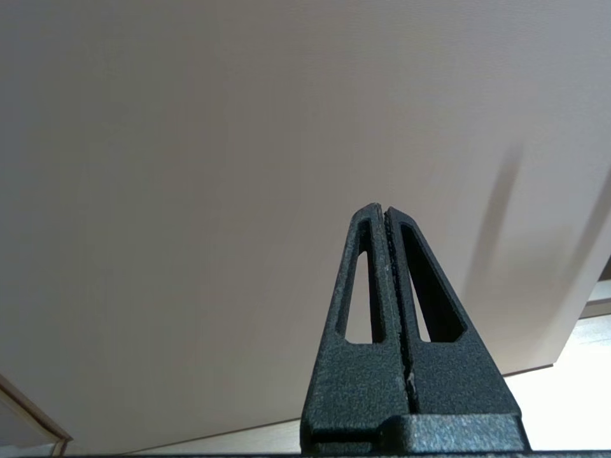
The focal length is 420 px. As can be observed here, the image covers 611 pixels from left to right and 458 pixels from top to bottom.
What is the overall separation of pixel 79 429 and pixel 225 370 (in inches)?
12.06

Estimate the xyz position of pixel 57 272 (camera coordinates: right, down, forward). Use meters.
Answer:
(-0.298, 0.053, 0.529)

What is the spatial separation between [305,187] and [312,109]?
0.312 ft

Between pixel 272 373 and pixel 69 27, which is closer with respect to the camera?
pixel 69 27

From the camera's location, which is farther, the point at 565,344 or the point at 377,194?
the point at 565,344

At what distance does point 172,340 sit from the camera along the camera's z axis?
0.629 meters

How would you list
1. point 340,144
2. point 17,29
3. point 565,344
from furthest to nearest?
point 565,344 > point 340,144 > point 17,29

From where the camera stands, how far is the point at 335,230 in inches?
20.58

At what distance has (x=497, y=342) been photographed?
0.737 meters

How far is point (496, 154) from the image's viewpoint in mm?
473

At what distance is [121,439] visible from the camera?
0.805 m

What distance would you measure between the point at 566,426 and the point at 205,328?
691mm

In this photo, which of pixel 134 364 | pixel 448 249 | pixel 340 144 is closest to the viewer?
pixel 340 144

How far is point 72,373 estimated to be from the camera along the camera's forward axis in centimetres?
66.1

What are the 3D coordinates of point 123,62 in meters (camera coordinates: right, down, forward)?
(-0.159, -0.147, 0.380)

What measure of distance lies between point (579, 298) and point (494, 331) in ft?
0.523

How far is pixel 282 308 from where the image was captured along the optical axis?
1.990 feet

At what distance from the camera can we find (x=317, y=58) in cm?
38.8

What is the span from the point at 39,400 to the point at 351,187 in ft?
2.040

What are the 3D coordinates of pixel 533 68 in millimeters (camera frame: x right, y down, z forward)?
(238, -168, 410)

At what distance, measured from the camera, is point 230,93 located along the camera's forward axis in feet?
1.326

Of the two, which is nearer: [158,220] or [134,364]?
[158,220]

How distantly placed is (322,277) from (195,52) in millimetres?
319
